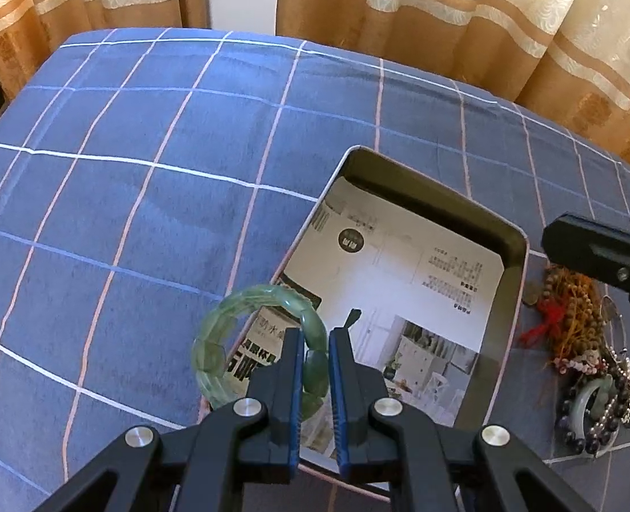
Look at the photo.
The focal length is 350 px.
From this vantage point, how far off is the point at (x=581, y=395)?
The camera sees the point at (x=581, y=395) at a depth of 21.4 cm.
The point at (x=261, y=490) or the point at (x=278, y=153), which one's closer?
When the point at (x=278, y=153) and the point at (x=261, y=490) are compared by distance to the camera, the closer is the point at (x=261, y=490).
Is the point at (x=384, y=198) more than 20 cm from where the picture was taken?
Yes.
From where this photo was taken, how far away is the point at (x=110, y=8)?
Looking through the camera, the point at (x=110, y=8) is about 47.6 cm away.
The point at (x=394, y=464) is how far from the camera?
Judging by eye, the point at (x=394, y=464) is 6.7 cm from the camera.
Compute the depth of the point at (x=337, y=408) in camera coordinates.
Relative to the camera, the point at (x=337, y=408) sits at a depth of 8.2 cm.
